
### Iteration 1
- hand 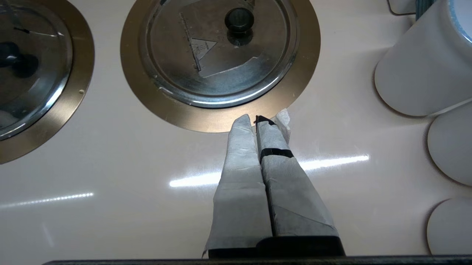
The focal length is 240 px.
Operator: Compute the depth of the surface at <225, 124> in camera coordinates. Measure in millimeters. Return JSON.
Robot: {"estimate_mm": 326}

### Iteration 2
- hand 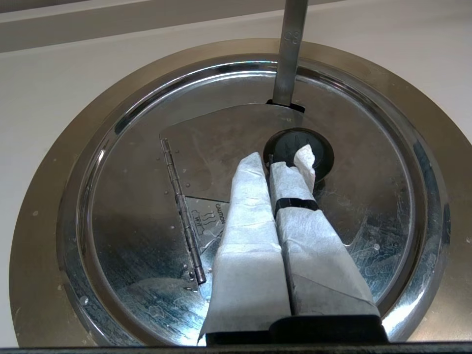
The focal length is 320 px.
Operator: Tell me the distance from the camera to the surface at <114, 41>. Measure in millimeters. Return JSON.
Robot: {"estimate_mm": 306}
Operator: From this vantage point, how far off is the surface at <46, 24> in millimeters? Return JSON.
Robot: {"estimate_mm": 293}

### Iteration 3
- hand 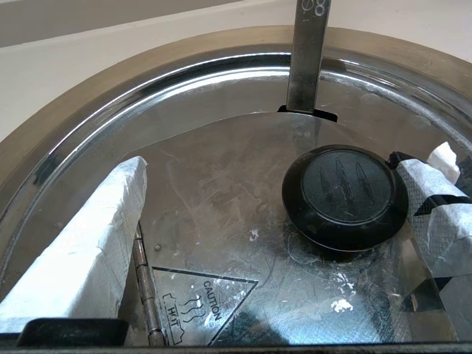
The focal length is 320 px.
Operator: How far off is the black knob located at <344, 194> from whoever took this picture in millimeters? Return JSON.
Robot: {"estimate_mm": 106}

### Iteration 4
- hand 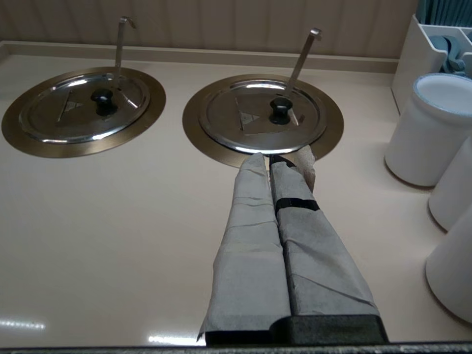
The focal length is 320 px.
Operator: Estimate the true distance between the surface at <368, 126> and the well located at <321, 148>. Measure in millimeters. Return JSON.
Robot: {"estimate_mm": 114}
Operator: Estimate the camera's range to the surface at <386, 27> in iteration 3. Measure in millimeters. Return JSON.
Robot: {"estimate_mm": 198}
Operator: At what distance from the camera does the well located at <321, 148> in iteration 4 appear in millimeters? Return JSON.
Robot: {"estimate_mm": 521}
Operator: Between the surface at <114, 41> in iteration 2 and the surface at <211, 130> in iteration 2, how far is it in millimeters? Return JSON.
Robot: {"estimate_mm": 168}
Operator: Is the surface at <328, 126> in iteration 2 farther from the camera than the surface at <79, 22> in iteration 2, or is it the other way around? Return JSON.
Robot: {"estimate": "surface at <79, 22> in iteration 2"}
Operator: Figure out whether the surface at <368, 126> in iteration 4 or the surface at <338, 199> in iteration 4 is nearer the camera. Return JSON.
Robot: {"estimate": "surface at <338, 199> in iteration 4"}
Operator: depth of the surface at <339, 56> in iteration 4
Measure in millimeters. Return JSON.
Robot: {"estimate_mm": 705}
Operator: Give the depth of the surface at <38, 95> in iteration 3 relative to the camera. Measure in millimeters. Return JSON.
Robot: {"estimate_mm": 201}
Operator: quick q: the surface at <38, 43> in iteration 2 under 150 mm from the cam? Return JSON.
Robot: {"estimate": false}
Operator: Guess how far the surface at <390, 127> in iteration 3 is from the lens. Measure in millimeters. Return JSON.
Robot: {"estimate_mm": 153}
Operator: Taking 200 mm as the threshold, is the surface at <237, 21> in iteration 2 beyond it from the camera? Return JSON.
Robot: {"estimate": true}
